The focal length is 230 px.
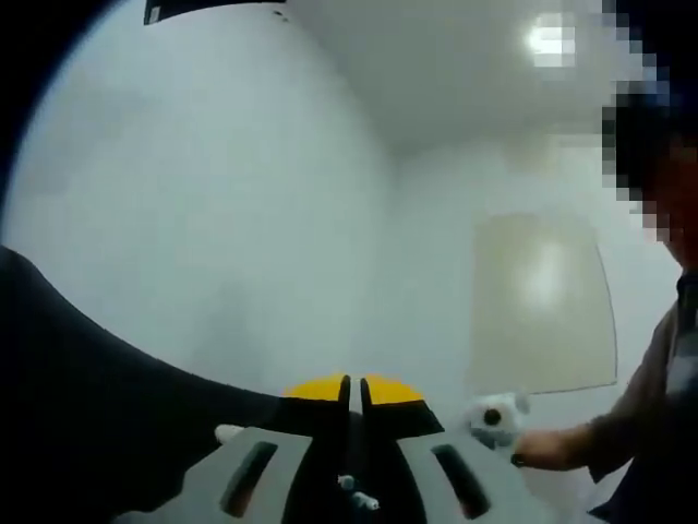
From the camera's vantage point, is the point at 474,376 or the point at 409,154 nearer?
the point at 474,376

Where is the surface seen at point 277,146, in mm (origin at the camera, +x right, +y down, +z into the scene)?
(-286, -445, 721)

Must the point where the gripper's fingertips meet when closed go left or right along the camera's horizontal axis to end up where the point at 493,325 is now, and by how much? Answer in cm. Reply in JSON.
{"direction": "right", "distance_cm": 49.7}

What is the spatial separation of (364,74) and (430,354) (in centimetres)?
150.3

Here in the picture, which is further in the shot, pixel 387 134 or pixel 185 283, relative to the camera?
pixel 387 134

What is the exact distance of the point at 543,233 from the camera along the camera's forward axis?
2.403 ft

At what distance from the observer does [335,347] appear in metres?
0.887

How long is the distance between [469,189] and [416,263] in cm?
50.2

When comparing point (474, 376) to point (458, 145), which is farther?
point (458, 145)

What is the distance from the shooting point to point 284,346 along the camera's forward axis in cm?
70.0

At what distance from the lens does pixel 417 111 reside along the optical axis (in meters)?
1.174

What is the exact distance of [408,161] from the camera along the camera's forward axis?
1.407m

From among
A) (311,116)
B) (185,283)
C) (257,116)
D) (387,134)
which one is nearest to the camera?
(185,283)

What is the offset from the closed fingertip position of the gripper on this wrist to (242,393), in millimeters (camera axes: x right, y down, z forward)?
(-298, 278, 370)

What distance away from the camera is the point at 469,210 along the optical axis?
3.249ft

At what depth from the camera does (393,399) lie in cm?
8.1

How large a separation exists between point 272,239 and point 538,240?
3.366 feet

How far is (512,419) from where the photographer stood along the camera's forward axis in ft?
0.613

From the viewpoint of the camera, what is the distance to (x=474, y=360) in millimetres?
687

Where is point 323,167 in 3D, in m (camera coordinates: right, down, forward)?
(-0.140, -0.434, 0.913)

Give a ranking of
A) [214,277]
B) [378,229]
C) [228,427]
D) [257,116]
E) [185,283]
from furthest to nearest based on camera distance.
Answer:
1. [378,229]
2. [257,116]
3. [214,277]
4. [185,283]
5. [228,427]

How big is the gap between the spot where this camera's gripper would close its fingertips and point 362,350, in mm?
858

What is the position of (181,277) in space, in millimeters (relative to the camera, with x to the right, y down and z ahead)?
(-440, 21, 460)

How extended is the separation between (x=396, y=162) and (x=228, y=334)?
4.707 feet

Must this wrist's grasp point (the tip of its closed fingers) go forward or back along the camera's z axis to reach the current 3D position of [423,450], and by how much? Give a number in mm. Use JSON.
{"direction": "back", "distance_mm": 74}

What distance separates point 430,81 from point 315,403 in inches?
58.66

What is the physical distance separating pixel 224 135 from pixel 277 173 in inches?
9.43
